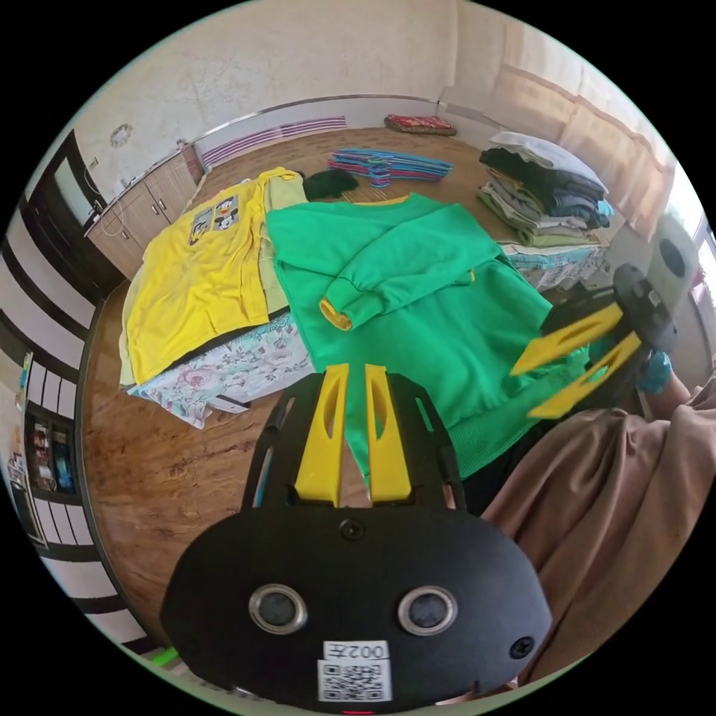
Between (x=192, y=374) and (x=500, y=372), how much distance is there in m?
0.667

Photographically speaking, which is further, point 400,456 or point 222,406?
point 222,406

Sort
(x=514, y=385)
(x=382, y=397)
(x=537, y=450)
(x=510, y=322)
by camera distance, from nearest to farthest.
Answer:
(x=382, y=397) → (x=537, y=450) → (x=514, y=385) → (x=510, y=322)

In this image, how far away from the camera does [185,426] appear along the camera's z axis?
2.853 ft

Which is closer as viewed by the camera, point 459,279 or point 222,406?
point 459,279

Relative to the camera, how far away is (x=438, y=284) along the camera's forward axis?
1.246 ft

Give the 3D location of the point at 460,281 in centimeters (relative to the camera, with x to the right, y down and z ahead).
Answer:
(22.0, -18.2, 41.7)

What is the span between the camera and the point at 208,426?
872 mm

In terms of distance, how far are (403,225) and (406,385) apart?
0.469 m

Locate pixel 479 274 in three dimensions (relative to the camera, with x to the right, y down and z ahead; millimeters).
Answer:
(277, -211, 425)

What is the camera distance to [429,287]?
37.1 centimetres

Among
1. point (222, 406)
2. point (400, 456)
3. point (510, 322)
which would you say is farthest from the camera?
point (222, 406)

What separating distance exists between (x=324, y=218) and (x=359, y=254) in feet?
0.510

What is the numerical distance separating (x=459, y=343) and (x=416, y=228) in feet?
0.989

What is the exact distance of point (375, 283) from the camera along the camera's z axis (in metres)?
0.359

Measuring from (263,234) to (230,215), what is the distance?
26.5 cm

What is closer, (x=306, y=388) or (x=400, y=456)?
(x=400, y=456)

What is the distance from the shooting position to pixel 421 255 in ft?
1.302

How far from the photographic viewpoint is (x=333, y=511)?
0.163 feet

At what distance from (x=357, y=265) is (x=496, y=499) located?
412 millimetres

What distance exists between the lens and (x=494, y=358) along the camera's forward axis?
326 millimetres

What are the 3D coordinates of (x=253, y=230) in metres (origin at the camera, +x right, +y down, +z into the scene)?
(-0.278, -0.345, 0.437)

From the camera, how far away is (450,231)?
44.2 cm
